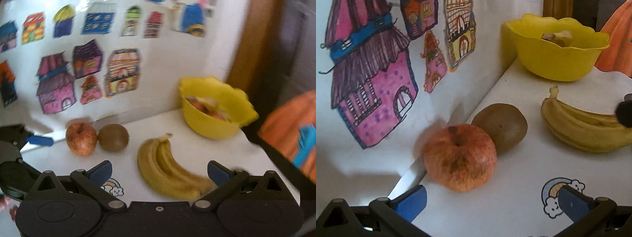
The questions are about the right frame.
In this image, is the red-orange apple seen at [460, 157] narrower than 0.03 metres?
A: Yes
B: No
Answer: B
